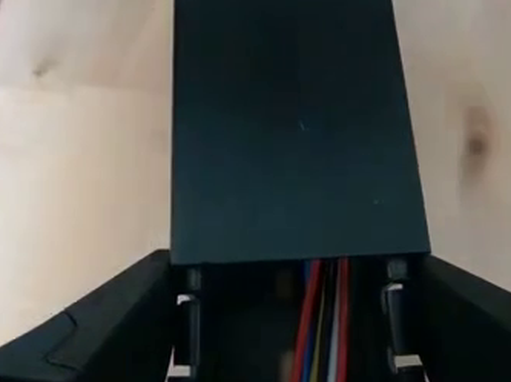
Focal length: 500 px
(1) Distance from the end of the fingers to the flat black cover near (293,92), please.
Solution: around 1.6 in
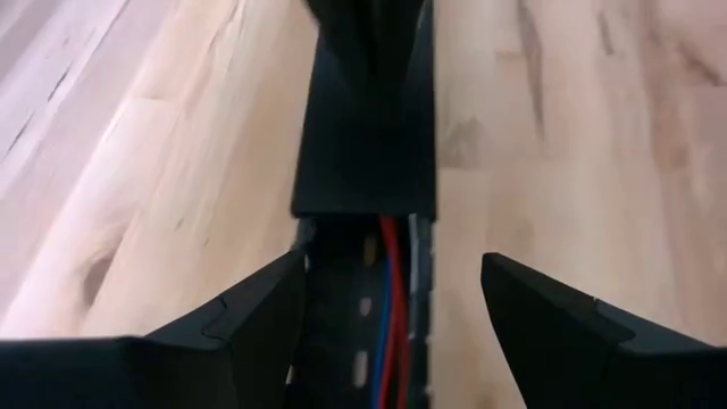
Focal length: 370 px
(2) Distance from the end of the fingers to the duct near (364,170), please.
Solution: around 1.6 in
